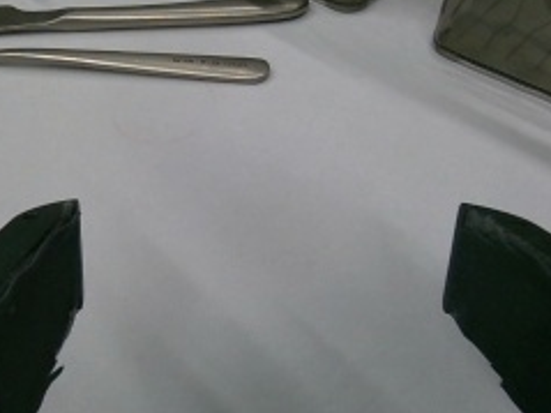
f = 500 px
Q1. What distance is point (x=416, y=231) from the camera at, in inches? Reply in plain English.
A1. I'd say 6.0 inches.

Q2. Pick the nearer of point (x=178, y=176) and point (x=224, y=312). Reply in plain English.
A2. The closer one is point (x=224, y=312).

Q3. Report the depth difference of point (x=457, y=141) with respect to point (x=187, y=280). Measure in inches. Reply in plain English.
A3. Around 1.3 inches deeper.

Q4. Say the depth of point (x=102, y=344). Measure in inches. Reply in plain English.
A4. Point (x=102, y=344) sits about 5.1 inches away.

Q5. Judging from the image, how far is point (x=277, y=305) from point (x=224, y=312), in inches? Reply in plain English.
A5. Best guess: 0.6 inches.

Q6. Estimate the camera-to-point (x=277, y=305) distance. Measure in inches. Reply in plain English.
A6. That's 5.4 inches.

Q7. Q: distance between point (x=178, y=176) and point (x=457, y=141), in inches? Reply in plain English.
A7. It comes to 3.7 inches.

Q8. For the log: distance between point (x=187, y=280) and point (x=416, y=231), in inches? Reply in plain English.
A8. About 2.7 inches.

